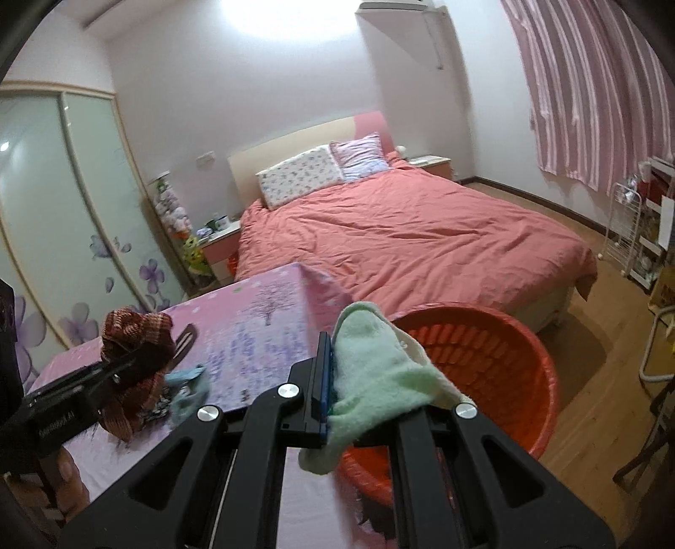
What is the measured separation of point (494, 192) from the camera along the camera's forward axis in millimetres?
2420

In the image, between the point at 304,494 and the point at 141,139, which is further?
the point at 141,139

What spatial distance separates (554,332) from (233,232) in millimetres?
2315

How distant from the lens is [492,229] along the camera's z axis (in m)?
0.941

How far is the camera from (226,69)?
5.412 feet

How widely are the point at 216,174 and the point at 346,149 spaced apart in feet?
3.960

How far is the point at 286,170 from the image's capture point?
2050 millimetres

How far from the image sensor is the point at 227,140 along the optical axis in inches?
78.23

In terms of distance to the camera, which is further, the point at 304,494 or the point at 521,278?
the point at 521,278

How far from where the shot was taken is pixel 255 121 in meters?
1.977

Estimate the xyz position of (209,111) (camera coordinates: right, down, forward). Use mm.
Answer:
(-1153, -1475, 1805)

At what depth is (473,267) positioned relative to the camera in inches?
30.82

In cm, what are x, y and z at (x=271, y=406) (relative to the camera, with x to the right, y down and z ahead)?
(-2.0, 4.0, 7.1)

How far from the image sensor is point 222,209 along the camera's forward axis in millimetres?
2257

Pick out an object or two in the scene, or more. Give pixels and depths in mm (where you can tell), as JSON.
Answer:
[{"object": "brown cloth", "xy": [139, 330]}, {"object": "salmon cover", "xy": [401, 237], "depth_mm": 1119}, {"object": "white wire rack", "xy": [625, 228]}, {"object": "pale green fleecy cloth", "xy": [376, 368], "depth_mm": 87}, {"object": "orange plastic basket", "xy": [485, 351], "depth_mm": 341}]

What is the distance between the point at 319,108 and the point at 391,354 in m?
2.524

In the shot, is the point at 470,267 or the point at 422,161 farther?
the point at 422,161

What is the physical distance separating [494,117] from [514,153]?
0.455m
